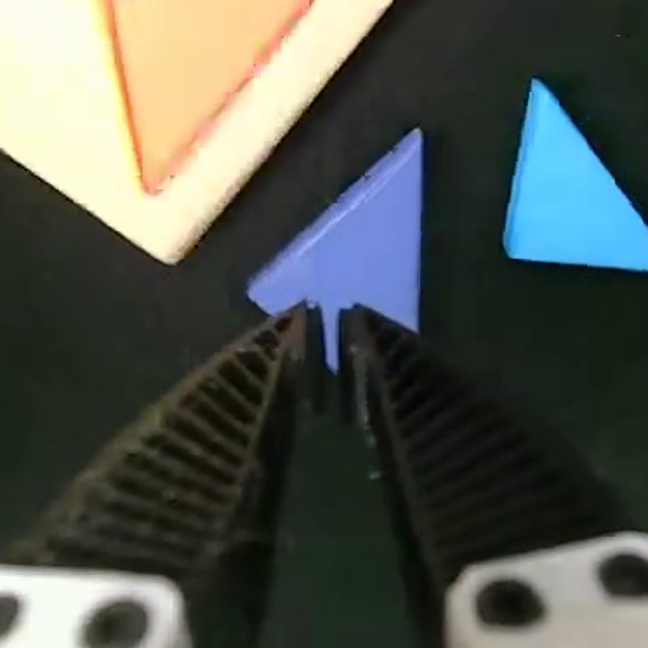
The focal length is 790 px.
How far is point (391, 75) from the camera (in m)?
0.150
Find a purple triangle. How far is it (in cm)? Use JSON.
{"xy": [360, 240], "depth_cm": 15.5}
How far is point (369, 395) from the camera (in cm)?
11.3
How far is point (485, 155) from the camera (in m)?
0.156
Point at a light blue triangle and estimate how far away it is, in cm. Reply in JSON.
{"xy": [575, 202], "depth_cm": 15.1}
